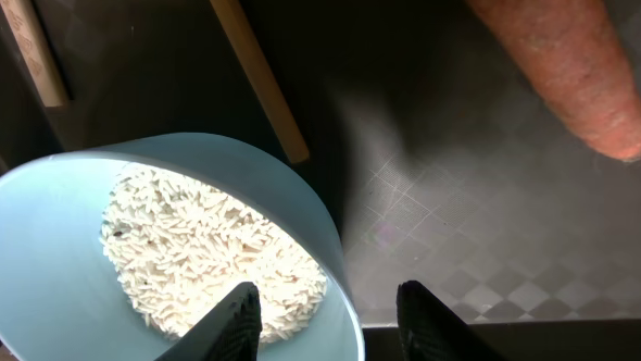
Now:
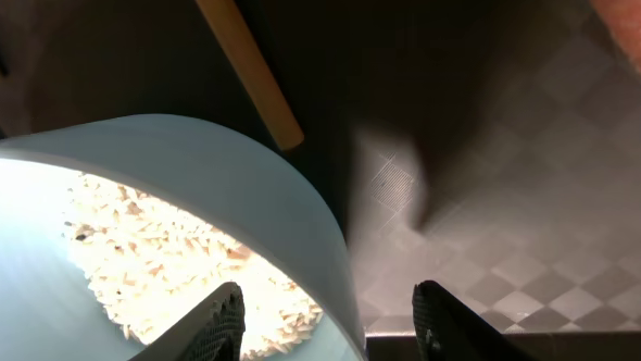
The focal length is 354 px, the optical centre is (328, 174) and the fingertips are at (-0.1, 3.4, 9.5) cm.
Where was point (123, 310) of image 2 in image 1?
[147, 299]
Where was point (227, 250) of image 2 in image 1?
[243, 245]
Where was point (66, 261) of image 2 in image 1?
[102, 255]
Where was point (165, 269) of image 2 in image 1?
[190, 260]
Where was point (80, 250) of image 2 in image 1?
[115, 245]
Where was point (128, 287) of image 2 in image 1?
[155, 277]
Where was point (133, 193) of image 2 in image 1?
[167, 196]
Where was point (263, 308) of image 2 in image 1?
[269, 298]
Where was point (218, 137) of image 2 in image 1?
[244, 150]
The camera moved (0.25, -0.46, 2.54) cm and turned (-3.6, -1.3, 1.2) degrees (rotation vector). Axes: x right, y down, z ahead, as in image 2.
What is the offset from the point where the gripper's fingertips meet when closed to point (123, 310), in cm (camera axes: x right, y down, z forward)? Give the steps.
Match in image 1: (147, 299)
Lens distortion: small
Corrected for the turn = (147, 299) rotated by (3.6, 1.3, -1.2) degrees = (163, 277)
Parallax in x = 163 - 123 = 40 px
Pixels from centre = 163 - 328 = -165 px
Depth = (focal length · move right - pixels from centre · move ahead) / parallax = (354 · 0.25 - (-165) · 2.54) / 40 = (88.5 - (-419.1)) / 40 = 507.6 / 40 = 12.7 cm
Right of the camera = (x - centre x) · depth / focal length = (123 - 328) · 12.7 / 354 = -7.4 cm
Down from the camera = (y - centre y) · depth / focal length = (310 - 174) · 12.7 / 354 = 4.9 cm
Offset = (right, down, depth) - fingertips = (-7.4, 4.9, 12.7) - (-0.1, 3.4, 9.5) = (-7.3, 1.5, 3.2) cm
Would closing now pinch that exact spot? no
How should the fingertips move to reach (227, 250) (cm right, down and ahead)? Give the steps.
Match in image 1: (243, 245)
Lens distortion: small
Corrected for the turn = (243, 245) rotated by (3.6, 1.3, -1.2) degrees = (254, 223)
Parallax in x = 254 - 227 = 27 px
Pixels from centre = 254 - 328 = -74 px
Depth = (focal length · move right - pixels from centre · move ahead) / parallax = (354 · 0.25 - (-74) · 2.54) / 27 = (88.5 - (-187.96)) / 27 = 276.46 / 27 = 10.2 cm
Right of the camera = (x - centre x) · depth / focal length = (227 - 328) · 10.2 / 354 = -2.9 cm
Down from the camera = (y - centre y) · depth / focal length = (250 - 174) · 10.2 / 354 = 2.2 cm
Offset = (right, down, depth) - fingertips = (-2.9, 2.2, 10.2) - (-0.1, 3.4, 9.5) = (-2.8, -1.2, 0.7) cm
Would closing now pinch that exact spot? maybe
